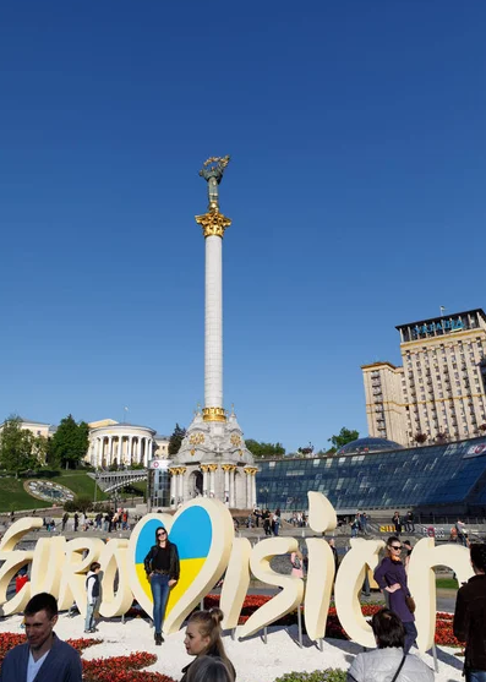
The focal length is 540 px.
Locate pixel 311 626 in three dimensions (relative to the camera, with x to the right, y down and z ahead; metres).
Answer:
(1.50, 6.27, 11.87)

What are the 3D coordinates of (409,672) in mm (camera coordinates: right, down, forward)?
(1366, 2726, 4447)

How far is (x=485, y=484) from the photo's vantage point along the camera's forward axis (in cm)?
6045

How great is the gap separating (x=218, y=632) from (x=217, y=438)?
5273 cm

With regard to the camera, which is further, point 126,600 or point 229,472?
point 229,472

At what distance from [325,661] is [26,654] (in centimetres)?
832

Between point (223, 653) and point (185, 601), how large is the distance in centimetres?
914

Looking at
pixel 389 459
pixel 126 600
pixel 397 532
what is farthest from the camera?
pixel 389 459

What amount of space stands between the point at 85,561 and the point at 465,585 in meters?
12.0

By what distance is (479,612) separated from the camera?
585cm

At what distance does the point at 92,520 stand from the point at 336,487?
37.9 meters

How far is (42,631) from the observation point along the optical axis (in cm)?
479

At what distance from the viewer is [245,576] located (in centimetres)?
1273

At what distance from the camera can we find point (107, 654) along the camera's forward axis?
38.5ft

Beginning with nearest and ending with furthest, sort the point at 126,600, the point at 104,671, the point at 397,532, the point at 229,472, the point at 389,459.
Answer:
the point at 104,671 → the point at 126,600 → the point at 397,532 → the point at 229,472 → the point at 389,459

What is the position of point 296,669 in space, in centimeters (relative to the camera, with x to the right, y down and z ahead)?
(107, 653, 1074)

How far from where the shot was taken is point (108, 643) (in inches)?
500

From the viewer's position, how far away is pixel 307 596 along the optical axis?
1218cm

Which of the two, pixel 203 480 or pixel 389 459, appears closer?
pixel 203 480

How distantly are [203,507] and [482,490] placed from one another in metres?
54.9

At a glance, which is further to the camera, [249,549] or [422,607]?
[249,549]

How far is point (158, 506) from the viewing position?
64.1 meters

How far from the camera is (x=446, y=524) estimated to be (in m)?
39.2
